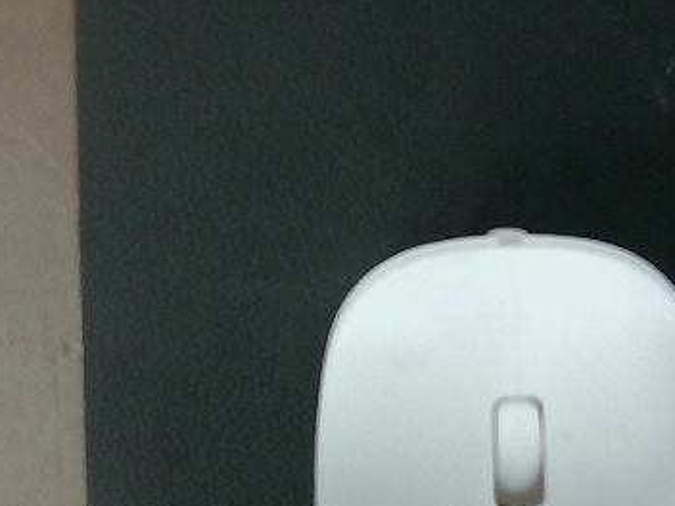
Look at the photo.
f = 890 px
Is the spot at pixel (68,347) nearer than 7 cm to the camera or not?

Nope

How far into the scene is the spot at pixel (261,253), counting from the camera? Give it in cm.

15.9 cm

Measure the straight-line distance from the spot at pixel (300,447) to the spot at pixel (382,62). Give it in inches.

2.8 in

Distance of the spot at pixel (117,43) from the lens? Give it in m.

0.151 m

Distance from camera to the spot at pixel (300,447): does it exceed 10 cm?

Yep

